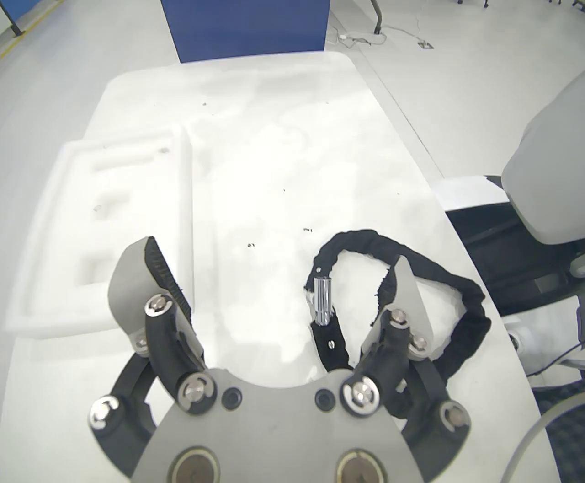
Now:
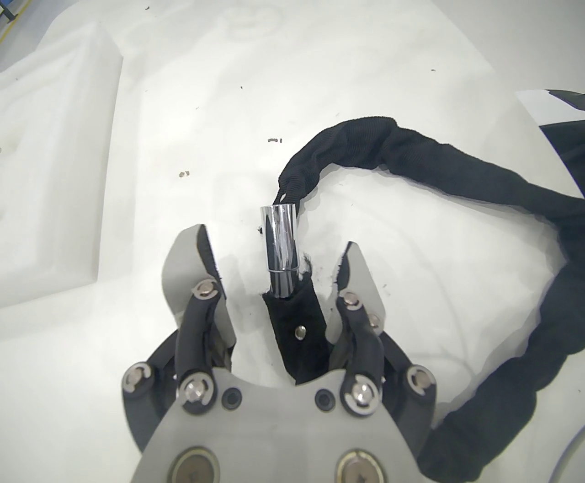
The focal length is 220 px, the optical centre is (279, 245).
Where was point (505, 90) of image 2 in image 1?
[439, 209]
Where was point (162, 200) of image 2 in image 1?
[237, 261]
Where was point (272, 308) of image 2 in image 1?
[316, 332]
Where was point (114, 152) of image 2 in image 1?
[197, 223]
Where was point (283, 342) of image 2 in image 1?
[323, 350]
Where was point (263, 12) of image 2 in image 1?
[294, 133]
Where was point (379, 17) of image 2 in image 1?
[368, 150]
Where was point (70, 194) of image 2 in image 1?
[180, 254]
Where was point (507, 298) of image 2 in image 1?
[433, 330]
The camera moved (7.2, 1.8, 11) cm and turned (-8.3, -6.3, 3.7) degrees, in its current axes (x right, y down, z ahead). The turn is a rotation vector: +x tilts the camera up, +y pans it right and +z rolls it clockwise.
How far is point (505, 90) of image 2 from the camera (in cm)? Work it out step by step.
Match in image 1: (439, 209)
Lens distortion: too large to triangulate
Depth ≈ 16.5 cm
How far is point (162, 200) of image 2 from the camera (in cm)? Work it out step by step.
Match in image 1: (237, 261)
Lens distortion: small
Without the rotation = (237, 261) rotated by (8.3, 6.3, -3.7) degrees = (262, 231)
Shift in x = 262 − 162 = 100 px
Pixels from centre = 262 − 279 = -17 px
Depth = (focal length × move right − pixels from centre × move ahead) / shift = (220 × 7.2 − (-17) × 11) / 100 = (1584 − (-187)) / 100 = 1771 / 100 = 17.7 cm
